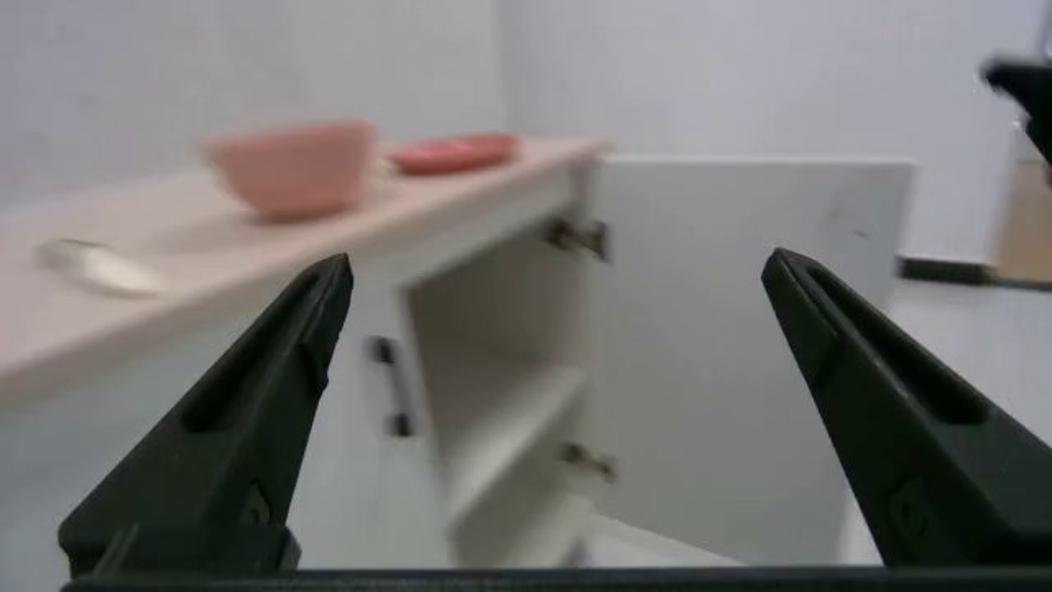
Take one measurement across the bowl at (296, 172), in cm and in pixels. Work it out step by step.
Physical size ≈ 12.3 cm
Opposite edges: (225, 182), (368, 163)
Size in pixels = √((368 − 225)² + (182 − 163)²) = 144 px
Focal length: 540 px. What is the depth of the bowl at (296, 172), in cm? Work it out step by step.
Distance from the camera = focal length × physical size ÷ size in pixels = 540 × 12.3 ÷ 144 = 46.1 cm
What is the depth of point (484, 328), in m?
0.942
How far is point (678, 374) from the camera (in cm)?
82.2
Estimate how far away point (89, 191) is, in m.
0.790
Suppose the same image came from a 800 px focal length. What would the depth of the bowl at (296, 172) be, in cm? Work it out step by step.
Distance from the camera = focal length × physical size ÷ size in pixels = 800 × 12.3 ÷ 144 = 68.3 cm
